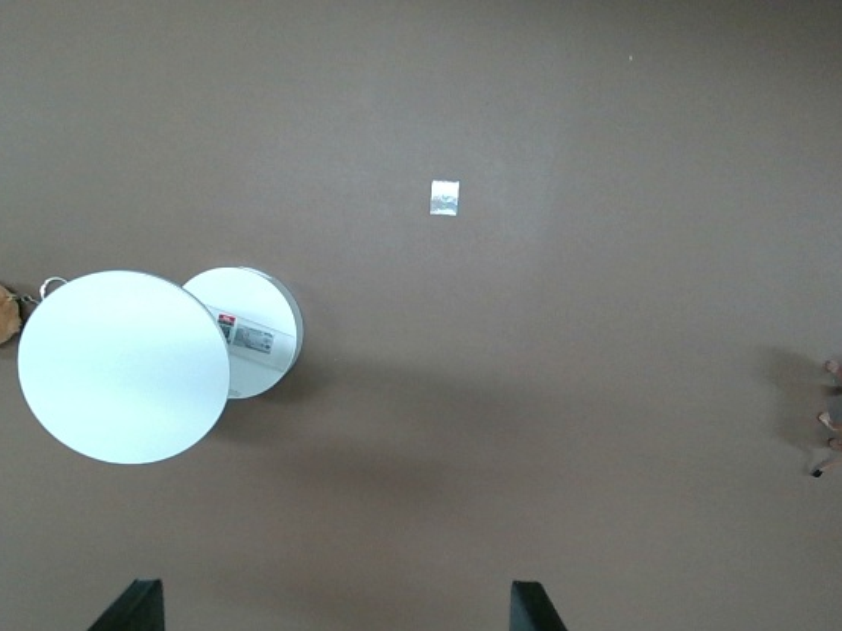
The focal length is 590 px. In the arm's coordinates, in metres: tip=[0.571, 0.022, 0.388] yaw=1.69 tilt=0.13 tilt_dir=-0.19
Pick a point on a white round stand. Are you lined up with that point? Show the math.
White round stand: at (254, 310)
Spot straight below the gripper: (380, 350)
Offset right in the image: about -0.110 m
Offset up in the image: about 0.042 m
Image right, in the arm's axes = (cos(yaw), sin(yaw)) = (cos(1.69), sin(1.69)) = (-0.119, 0.993)
Image up, in the arm's axes = (-sin(yaw), cos(yaw)) = (-0.993, -0.119)
Move = offset right * image right + offset up * image up = -0.110 * (-0.119, 0.993) + 0.042 * (-0.993, -0.119) = (-0.029, -0.114) m
New position = tip + move = (0.571, 0.022) + (-0.029, -0.114) = (0.542, -0.092) m
Length of the move = sqrt((-0.029)^2 + (-0.114)^2) = 0.118 m
Lined up (within 0.02 m)? 0.118 >= 0.02, so no
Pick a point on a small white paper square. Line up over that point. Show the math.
Small white paper square: at (443, 189)
Spot straight below the gripper: (380, 350)
Offset right in the image: about 0.058 m
Offset up in the image: about 0.144 m
Image right, in the arm's axes = (cos(yaw), sin(yaw)) = (cos(1.69), sin(1.69)) = (-0.119, 0.993)
Image up, in the arm's axes = (-sin(yaw), cos(yaw)) = (-0.993, -0.119)
Move = offset right * image right + offset up * image up = 0.058 * (-0.119, 0.993) + 0.144 * (-0.993, -0.119) = (-0.150, 0.040) m
New position = tip + move = (0.571, 0.022) + (-0.150, 0.040) = (0.421, 0.062) m
Length of the move = sqrt((-0.150)^2 + 0.040^2) = 0.155 m
Lined up before the move (within 0.02 m)? 0.155 >= 0.02, so no
